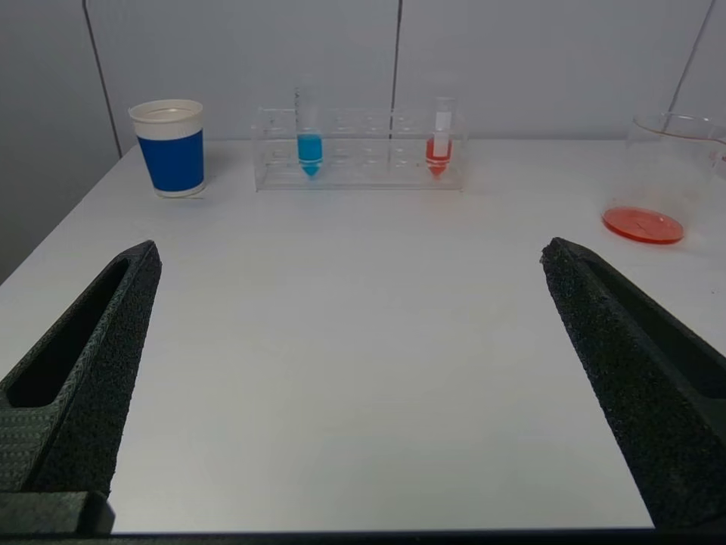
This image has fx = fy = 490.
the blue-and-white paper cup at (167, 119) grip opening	2.6 inches
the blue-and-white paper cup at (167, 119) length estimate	4.4 inches
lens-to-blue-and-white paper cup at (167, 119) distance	19.6 inches
